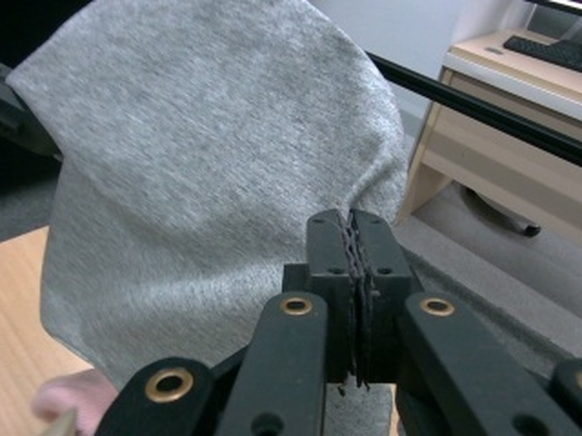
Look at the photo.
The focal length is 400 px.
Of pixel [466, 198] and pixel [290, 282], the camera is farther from pixel [466, 198].
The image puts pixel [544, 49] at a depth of 1230 mm.
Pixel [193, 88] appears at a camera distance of 153 mm.
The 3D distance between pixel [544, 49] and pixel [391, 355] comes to 1514 mm.
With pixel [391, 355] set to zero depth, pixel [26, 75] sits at 96 mm.
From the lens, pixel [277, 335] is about 64 mm away.
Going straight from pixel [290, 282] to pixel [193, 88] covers 98 mm.
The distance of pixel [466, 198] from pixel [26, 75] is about 1916 mm.
